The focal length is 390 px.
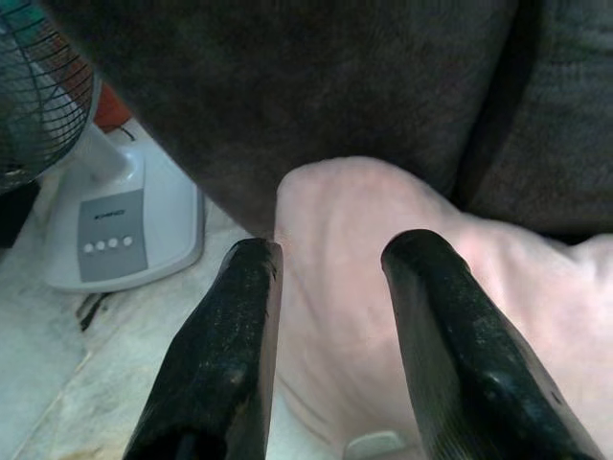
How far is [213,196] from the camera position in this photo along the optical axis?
1.050ft

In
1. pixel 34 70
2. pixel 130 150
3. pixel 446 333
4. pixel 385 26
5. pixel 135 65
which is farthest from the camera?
pixel 130 150

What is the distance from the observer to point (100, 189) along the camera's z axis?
0.585m

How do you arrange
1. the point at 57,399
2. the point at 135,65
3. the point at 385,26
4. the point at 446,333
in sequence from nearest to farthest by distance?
the point at 446,333 → the point at 385,26 → the point at 135,65 → the point at 57,399

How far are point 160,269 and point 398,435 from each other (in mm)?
404

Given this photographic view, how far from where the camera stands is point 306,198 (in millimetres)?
222

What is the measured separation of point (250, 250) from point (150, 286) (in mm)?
530

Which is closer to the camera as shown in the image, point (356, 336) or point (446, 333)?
point (446, 333)

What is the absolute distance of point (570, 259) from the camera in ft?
0.658

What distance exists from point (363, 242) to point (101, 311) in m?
0.490

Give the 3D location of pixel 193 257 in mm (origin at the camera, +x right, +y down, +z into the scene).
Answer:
(-162, 41, 556)

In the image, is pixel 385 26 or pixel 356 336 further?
pixel 356 336

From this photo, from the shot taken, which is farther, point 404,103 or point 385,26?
point 404,103

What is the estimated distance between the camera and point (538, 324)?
0.626ft

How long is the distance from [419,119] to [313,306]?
0.119m

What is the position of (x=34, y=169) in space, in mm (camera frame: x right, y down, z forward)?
(-242, -53, 344)

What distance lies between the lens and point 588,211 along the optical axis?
20.0 cm

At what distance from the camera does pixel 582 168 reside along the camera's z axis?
176mm

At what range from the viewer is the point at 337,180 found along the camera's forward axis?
214 millimetres

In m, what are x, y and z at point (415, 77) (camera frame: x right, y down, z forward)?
(0.050, -0.069, 0.177)

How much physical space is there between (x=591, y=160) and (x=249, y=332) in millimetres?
181

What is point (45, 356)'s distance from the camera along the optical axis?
0.537m

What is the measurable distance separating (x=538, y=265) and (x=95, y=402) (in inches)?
21.28
